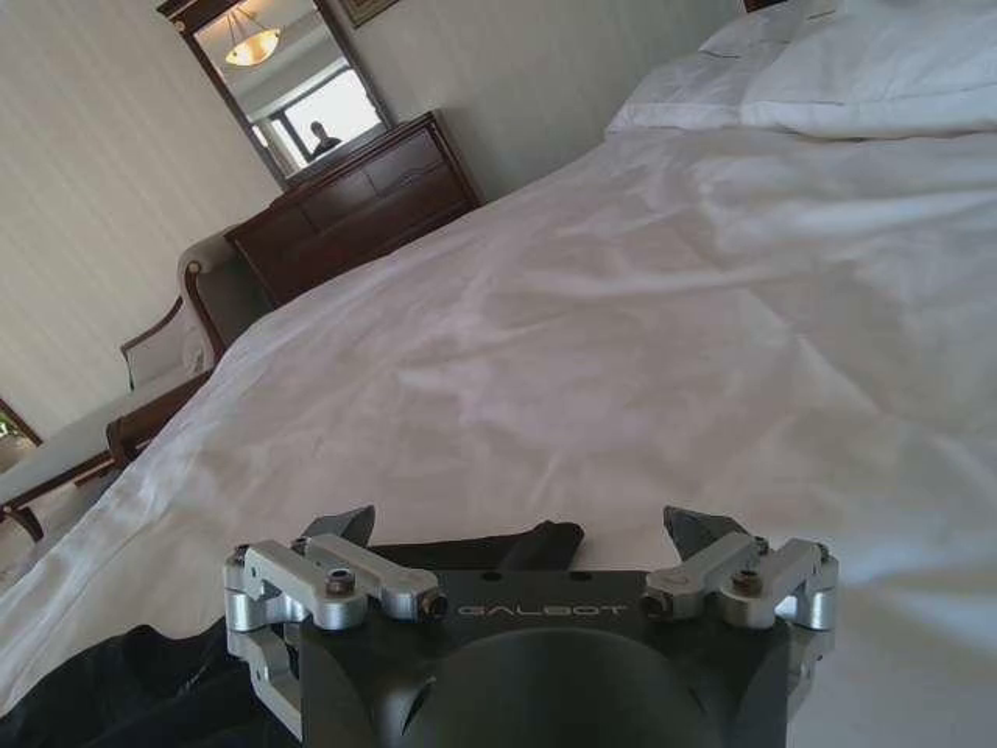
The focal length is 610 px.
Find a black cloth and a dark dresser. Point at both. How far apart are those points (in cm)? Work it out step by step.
Black cloth: at (144, 686), depth ≈ 40.5 cm
Dark dresser: at (399, 187), depth ≈ 286.9 cm
Gap across the image ≈ 112.9 cm
Depth gap = 286.9 - 40.5 = 246.4 cm
Distance = √(gap across the image² + depth gap²) = √(112.9² + 246.4²) = 271.0 cm
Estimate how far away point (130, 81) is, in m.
3.102
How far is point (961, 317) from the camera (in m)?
0.323
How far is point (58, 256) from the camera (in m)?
3.481
